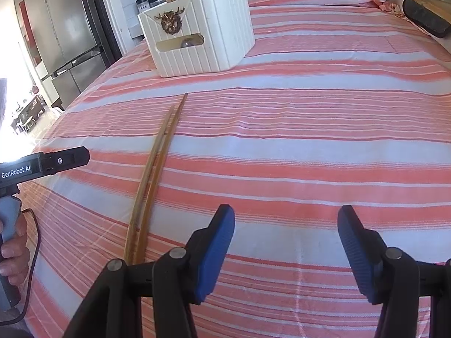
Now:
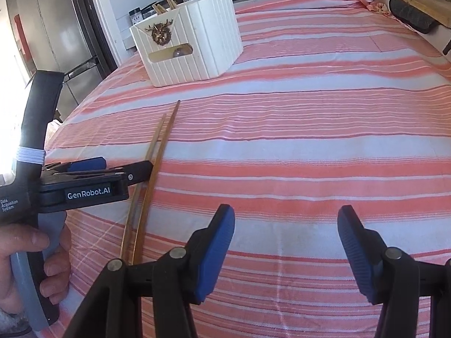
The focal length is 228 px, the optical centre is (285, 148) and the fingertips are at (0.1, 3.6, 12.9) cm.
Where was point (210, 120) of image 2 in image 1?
[221, 114]
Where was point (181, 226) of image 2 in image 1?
[188, 227]
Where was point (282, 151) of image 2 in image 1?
[299, 152]
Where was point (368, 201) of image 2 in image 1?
[388, 207]
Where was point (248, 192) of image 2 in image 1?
[263, 194]
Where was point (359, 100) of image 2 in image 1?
[377, 102]
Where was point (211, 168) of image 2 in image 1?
[222, 165]
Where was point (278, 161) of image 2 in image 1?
[296, 161]
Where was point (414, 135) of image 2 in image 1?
[434, 141]
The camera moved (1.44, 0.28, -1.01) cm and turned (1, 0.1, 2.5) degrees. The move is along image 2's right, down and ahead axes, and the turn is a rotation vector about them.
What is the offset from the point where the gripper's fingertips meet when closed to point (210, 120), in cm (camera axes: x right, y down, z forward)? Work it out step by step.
Match in image 1: (221, 114)
Lens distortion: small
Without the rotation = (221, 114) rotated by (-1, -0.1, -2.5) degrees = (219, 121)
Parallax in x = 219 − 210 = 9 px, too small to triangulate
Estimated depth ≈ 24.5 cm
Right of the camera ≈ -8.5 cm
Down from the camera ≈ -3.1 cm
From the fingertips = (right, down, depth) − fingertips = (-8.5, -3.1, 24.5) − (0.1, 3.6, 12.9) = (-8.6, -6.7, 11.6) cm
Would closing now pinch that exact spot? no
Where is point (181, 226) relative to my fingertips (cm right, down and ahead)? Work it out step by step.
Match in image 1: (188, 227)
Lens distortion: too large to triangulate
Estimated depth ≈ 15.2 cm
Right of the camera ≈ -7.9 cm
Down from the camera ≈ 5.9 cm
From the fingertips = (right, down, depth) − fingertips = (-7.9, 5.9, 15.2) − (0.1, 3.6, 12.9) = (-8.0, 2.3, 2.3) cm
Would closing now pinch that exact spot? no
